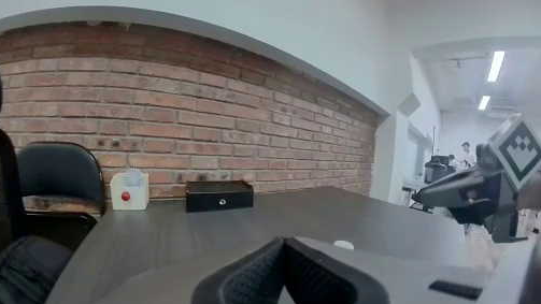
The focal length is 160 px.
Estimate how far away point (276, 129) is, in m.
0.835
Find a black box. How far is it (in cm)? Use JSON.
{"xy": [218, 197], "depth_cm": 54.5}
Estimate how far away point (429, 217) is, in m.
0.576
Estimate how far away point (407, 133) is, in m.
1.559
